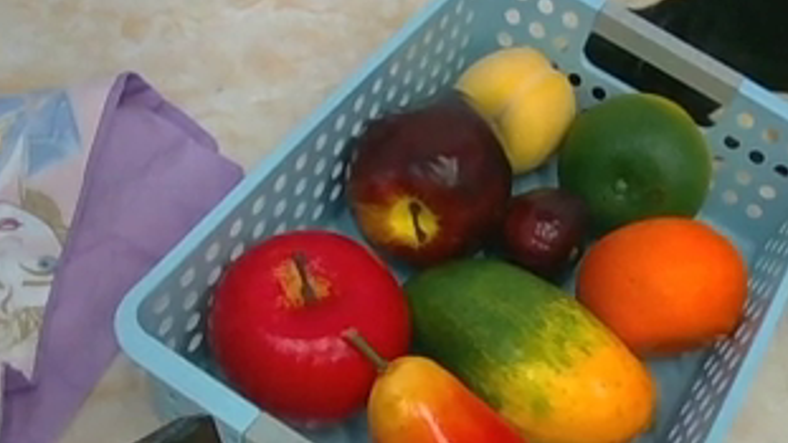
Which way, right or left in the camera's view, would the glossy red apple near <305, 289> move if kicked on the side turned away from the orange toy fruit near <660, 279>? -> right
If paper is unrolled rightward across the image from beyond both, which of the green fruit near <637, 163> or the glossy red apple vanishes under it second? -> the green fruit
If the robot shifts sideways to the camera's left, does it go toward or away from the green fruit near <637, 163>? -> away from
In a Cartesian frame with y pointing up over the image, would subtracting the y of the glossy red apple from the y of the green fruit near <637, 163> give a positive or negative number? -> positive
